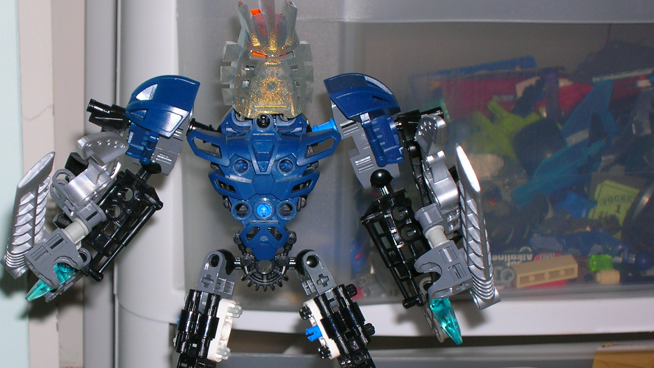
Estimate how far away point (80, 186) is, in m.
0.700
